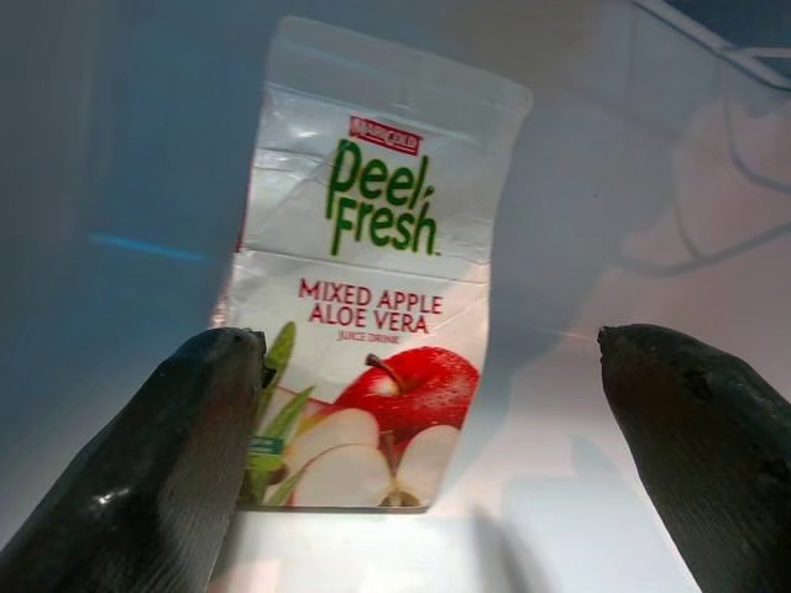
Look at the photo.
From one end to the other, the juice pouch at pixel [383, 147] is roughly 109 mm.
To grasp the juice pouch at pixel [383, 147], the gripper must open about 62 mm.
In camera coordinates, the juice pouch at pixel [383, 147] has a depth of 112 mm.
